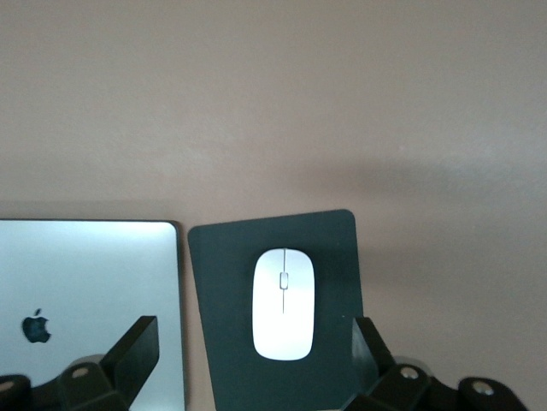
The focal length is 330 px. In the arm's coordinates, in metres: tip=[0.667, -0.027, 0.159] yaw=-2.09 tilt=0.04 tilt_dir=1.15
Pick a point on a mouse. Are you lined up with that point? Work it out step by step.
Mouse: pixel (284, 282)
Where the gripper would land: (272, 261)
Error right in the image ≈ 0.010 m
Error up in the image ≈ -0.018 m
Image right, in the arm's axes = (cos(yaw), sin(yaw)) = (cos(-2.09), sin(-2.09)) = (-0.496, -0.868)
Image up, in the arm's axes = (-sin(yaw), cos(yaw)) = (0.868, -0.496)
Move = error right × image right + error up × image up = 0.010 × (-0.496, -0.868) + (-0.018) × (0.868, -0.496) = (-0.021, 0.000) m
Target = tip + move = (0.667, -0.027) + (-0.021, 0.000) = (0.646, -0.027) m
Distance to move = √((-0.021)² + 0.000²) = 0.021 m
Lined up (within 0.02 m)? 0.021 ≥ 0.02, so no
